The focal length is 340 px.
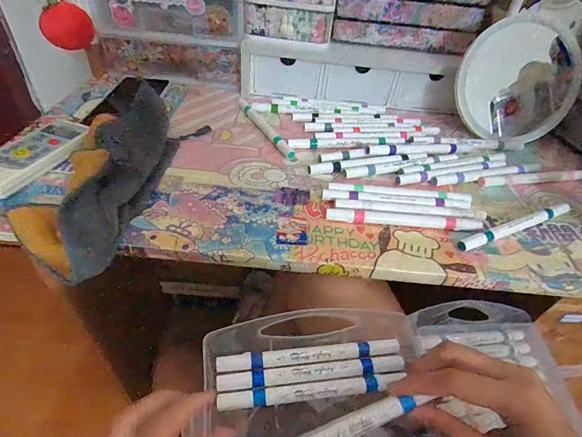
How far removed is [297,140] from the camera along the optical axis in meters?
0.452

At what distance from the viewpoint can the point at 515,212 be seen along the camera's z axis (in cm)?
39.1

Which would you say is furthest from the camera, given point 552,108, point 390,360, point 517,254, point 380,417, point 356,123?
point 552,108

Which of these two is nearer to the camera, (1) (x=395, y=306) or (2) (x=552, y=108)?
(1) (x=395, y=306)

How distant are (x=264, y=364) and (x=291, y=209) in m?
0.154

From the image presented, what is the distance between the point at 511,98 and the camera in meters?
0.651

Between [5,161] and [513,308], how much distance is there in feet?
1.894

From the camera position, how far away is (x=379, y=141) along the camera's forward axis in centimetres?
45.9

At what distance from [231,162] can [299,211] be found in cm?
11.7

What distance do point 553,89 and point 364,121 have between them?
32.4cm

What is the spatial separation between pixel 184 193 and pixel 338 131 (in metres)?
0.230

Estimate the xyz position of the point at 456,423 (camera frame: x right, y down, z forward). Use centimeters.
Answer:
(11.2, 13.9, 22.9)

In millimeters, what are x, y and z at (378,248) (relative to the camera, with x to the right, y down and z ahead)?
(85, 29, 327)

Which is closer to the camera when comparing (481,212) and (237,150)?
(481,212)

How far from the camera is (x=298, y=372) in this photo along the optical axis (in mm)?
288

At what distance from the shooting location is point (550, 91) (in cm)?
55.2

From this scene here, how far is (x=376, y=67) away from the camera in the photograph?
1.734ft

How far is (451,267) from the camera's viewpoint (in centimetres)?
32.0

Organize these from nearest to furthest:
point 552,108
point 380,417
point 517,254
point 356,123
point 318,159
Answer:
point 380,417, point 517,254, point 318,159, point 356,123, point 552,108

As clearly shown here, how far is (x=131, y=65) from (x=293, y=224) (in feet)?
1.383

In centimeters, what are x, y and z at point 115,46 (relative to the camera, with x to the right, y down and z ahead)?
(-27.8, -27.1, 53.2)

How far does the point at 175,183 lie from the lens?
371mm

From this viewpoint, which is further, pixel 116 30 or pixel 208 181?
pixel 116 30
